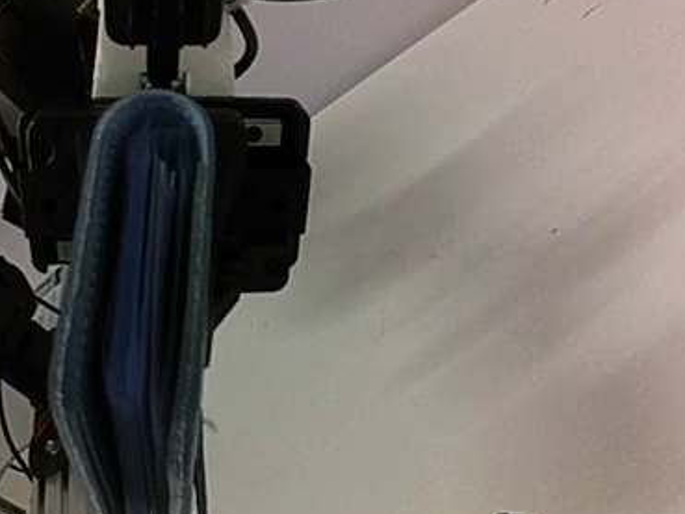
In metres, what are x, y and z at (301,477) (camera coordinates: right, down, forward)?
(-0.023, 0.134, 0.371)

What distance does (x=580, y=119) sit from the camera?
1.472 ft

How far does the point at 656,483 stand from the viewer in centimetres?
26.1

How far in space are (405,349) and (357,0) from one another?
406 millimetres

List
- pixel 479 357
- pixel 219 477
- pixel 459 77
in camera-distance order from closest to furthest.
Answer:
pixel 479 357, pixel 219 477, pixel 459 77

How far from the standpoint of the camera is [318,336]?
0.449 metres

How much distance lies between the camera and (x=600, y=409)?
0.302 metres

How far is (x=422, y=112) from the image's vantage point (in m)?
0.566

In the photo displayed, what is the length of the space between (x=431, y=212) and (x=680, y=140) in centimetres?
18.8

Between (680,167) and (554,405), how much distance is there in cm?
17.5

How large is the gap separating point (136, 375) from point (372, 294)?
35.1 cm

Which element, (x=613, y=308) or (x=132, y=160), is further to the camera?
(x=613, y=308)

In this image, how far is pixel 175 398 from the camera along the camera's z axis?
0.107 meters

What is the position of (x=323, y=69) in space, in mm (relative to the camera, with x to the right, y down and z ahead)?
(-18, -201, 665)

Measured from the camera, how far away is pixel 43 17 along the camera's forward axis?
238 millimetres

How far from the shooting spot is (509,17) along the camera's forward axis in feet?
1.947

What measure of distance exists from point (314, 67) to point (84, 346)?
60.4cm

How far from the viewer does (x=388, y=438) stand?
361mm

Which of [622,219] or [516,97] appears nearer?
[622,219]

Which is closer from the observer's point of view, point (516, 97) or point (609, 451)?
point (609, 451)

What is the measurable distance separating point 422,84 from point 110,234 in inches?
20.95

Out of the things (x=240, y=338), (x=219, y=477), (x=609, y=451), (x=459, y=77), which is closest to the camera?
(x=609, y=451)

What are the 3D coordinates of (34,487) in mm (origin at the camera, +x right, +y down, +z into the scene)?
(-260, 201, 479)
